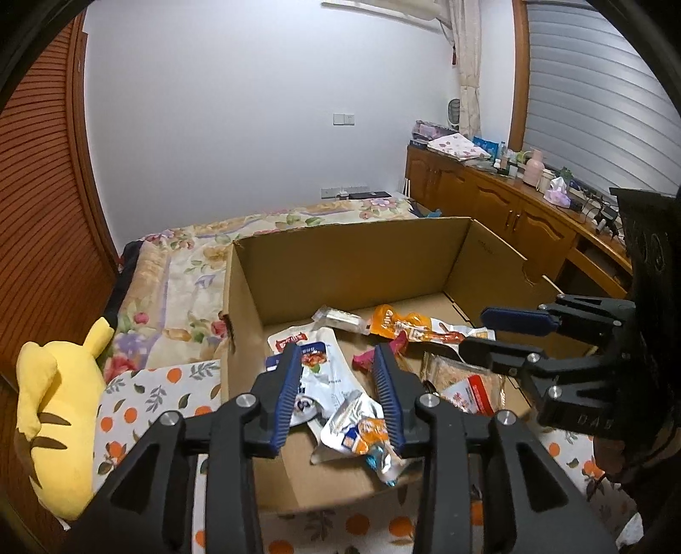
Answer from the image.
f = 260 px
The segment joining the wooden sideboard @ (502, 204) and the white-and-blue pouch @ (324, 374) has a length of 148.7 centimeters.
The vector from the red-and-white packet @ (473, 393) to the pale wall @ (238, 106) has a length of 189.7 centimeters.
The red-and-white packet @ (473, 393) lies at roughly 20.9 centimeters from the camera.
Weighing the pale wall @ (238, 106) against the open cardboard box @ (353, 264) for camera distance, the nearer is the open cardboard box.
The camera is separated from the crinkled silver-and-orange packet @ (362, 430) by 18.9 centimeters.
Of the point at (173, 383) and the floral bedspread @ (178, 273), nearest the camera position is the point at (173, 383).
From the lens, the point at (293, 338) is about 29.0 centimeters away.
